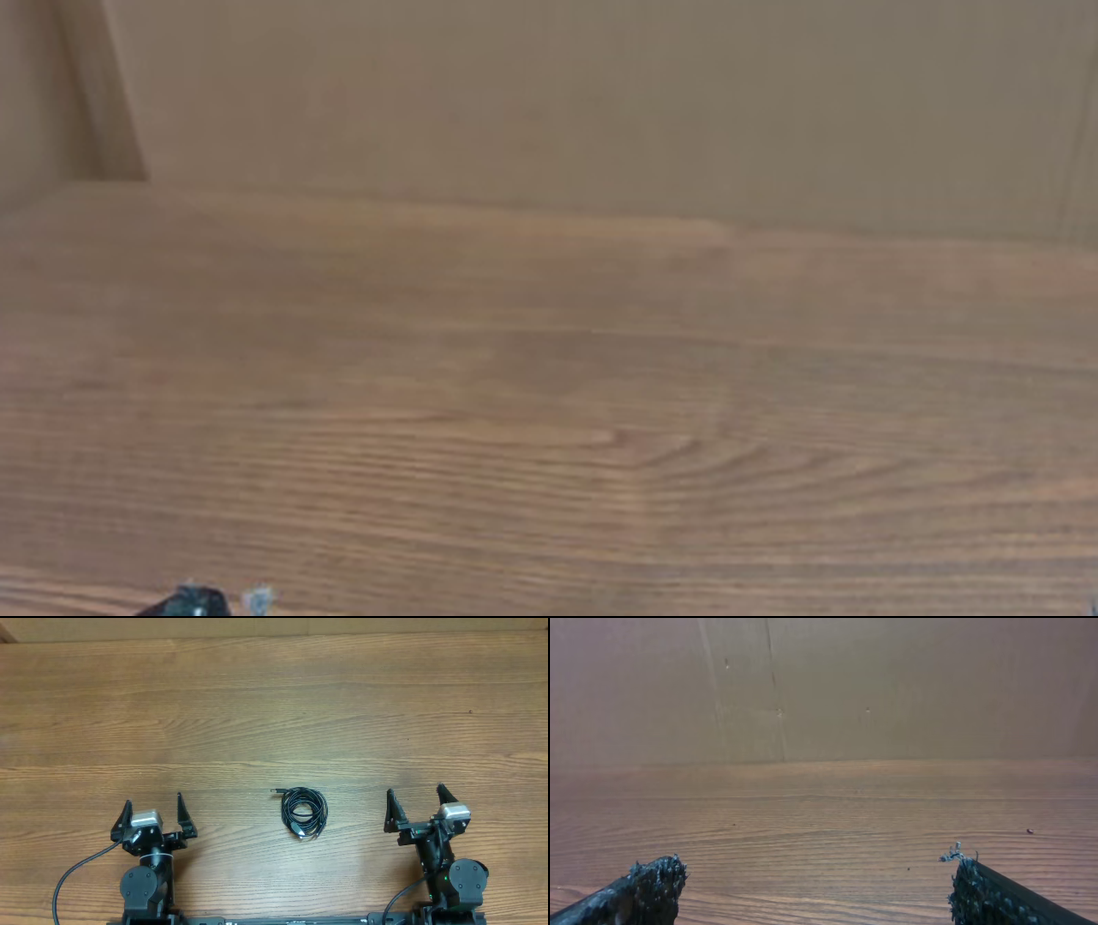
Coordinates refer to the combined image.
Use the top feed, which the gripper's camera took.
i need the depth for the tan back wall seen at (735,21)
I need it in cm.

55.9 cm

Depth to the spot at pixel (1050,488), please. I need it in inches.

13.8 in

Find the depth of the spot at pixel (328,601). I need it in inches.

13.2 in

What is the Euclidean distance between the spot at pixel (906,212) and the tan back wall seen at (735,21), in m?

0.172 m

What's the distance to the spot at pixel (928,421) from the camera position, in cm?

39.8 cm

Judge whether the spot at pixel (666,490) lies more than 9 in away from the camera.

yep

